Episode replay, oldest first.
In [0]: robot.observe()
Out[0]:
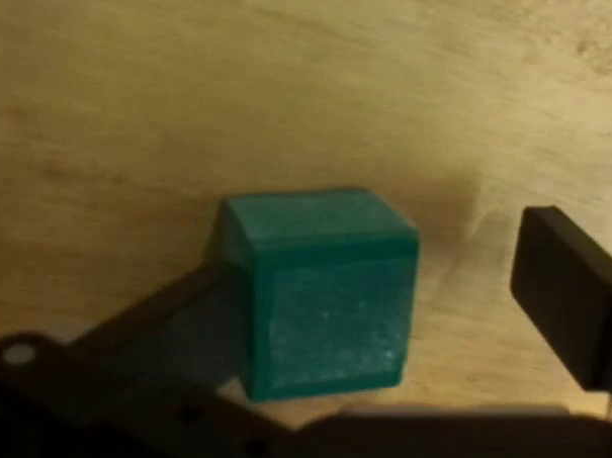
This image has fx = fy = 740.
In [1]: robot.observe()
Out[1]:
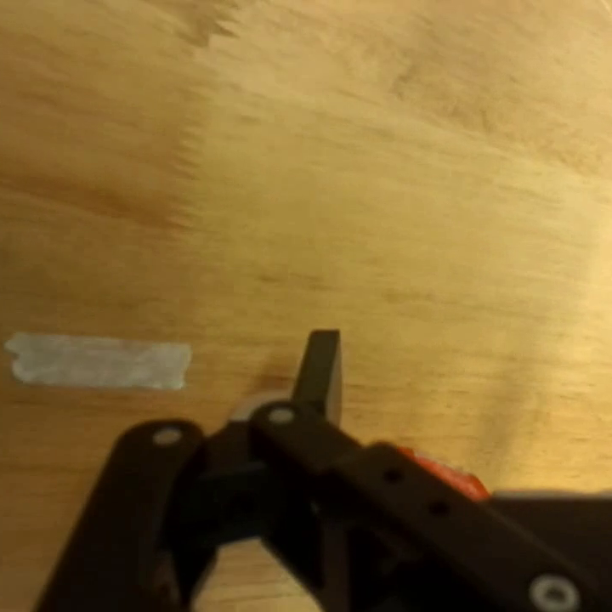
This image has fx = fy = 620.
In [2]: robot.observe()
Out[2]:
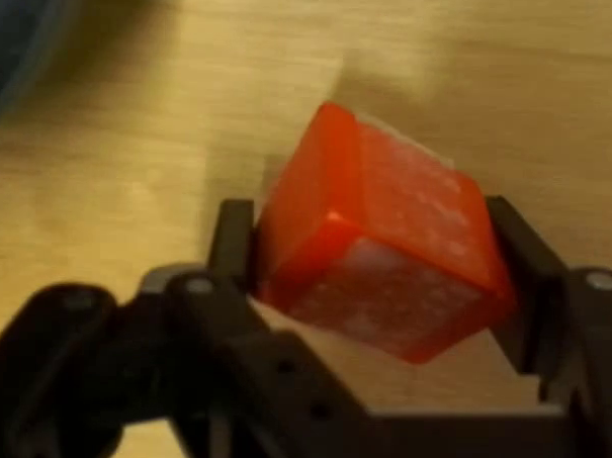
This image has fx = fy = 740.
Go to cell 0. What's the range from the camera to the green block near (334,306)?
138 millimeters.
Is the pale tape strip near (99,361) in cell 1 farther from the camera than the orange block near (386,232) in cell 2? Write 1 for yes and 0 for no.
1
